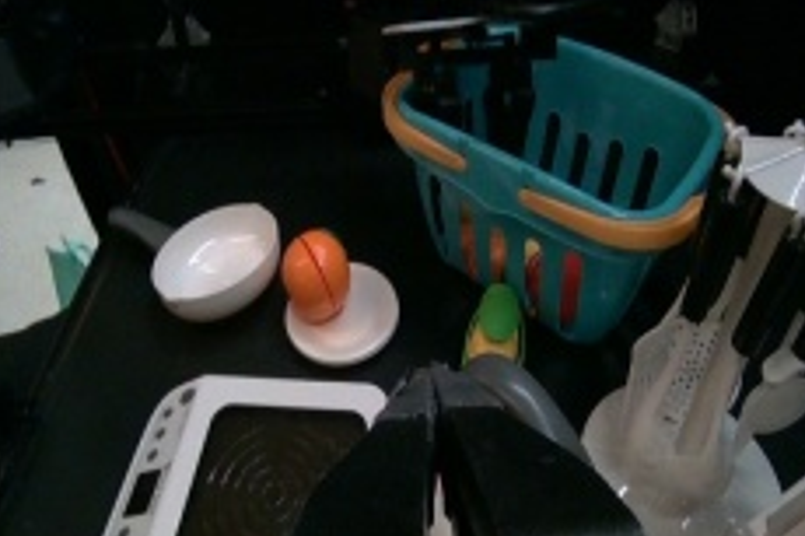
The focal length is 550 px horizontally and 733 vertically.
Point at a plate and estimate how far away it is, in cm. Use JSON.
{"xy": [365, 317], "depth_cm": 53.2}
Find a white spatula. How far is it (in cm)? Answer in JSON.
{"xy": [708, 341], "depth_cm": 30.4}
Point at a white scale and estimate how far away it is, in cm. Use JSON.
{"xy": [260, 481], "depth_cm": 41.3}
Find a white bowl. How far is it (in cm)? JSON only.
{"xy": [218, 257], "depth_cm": 61.6}
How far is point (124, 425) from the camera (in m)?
0.489
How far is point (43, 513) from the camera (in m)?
0.437
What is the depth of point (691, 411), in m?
0.322
